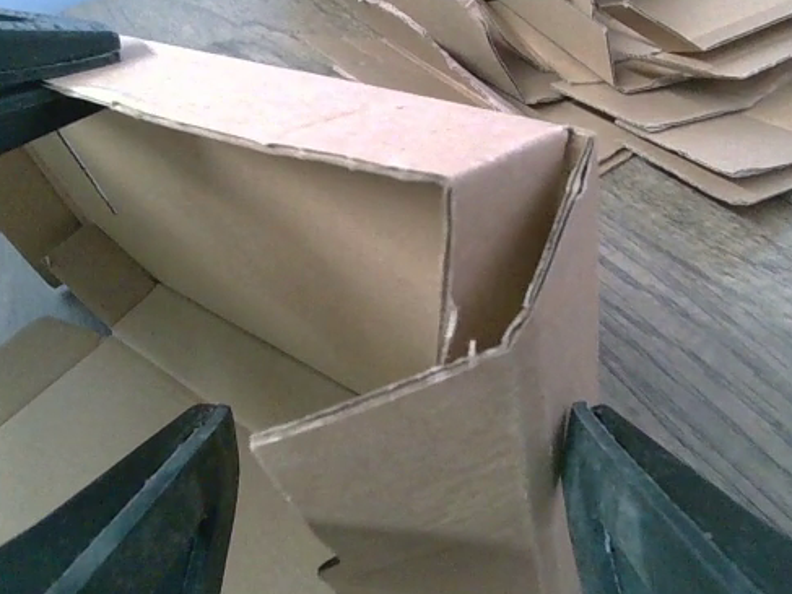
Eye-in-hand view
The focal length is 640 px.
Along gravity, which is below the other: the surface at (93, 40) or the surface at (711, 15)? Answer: the surface at (711, 15)
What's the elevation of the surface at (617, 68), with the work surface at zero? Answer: 2.6cm
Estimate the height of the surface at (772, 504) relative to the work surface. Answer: 0.0cm
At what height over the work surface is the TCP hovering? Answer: 9.7cm
